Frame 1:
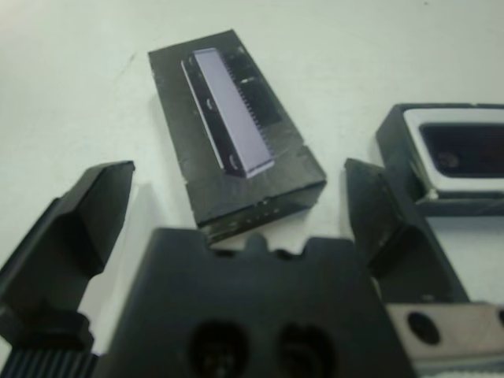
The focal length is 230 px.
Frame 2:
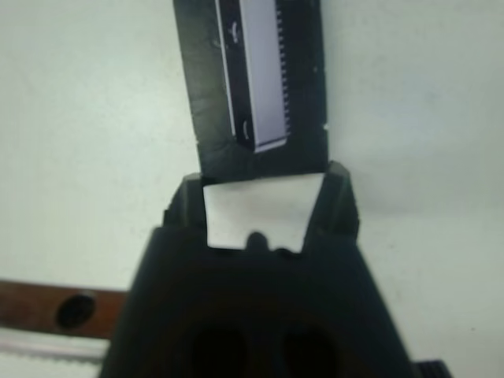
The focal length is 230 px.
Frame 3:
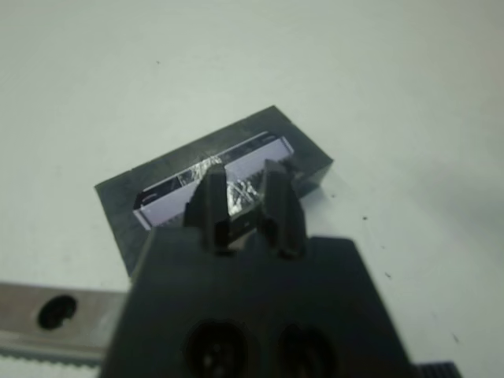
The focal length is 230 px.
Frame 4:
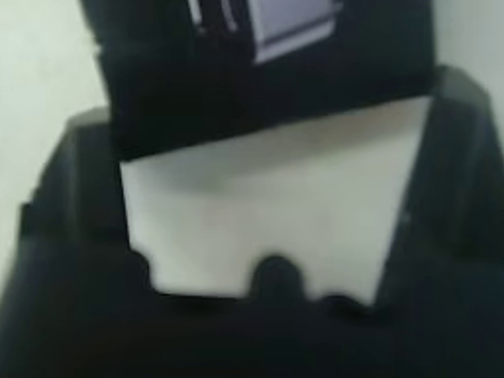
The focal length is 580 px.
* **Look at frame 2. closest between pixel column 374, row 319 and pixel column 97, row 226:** Pixel column 374, row 319
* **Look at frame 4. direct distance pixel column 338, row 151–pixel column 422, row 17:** 3.5 centimetres
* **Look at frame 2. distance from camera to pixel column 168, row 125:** 12.6 centimetres
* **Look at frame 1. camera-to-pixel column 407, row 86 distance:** 14.2 centimetres
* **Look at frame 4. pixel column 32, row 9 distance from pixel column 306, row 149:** 6.8 centimetres
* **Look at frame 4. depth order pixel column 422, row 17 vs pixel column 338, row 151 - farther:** Pixel column 338, row 151
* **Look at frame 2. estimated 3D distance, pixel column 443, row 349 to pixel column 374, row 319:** 15.2 centimetres
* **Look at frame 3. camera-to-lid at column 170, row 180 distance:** 10.6 centimetres
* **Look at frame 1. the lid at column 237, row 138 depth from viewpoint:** 10.2 centimetres
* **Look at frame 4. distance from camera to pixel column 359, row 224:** 12.6 centimetres
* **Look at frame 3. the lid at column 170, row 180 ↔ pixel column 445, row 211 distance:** 14.2 centimetres
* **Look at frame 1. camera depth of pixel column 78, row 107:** 15.1 centimetres
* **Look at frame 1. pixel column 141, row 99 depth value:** 15.0 centimetres
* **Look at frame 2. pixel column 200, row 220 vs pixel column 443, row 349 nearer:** Pixel column 200, row 220
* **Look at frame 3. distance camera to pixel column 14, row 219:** 12.2 centimetres
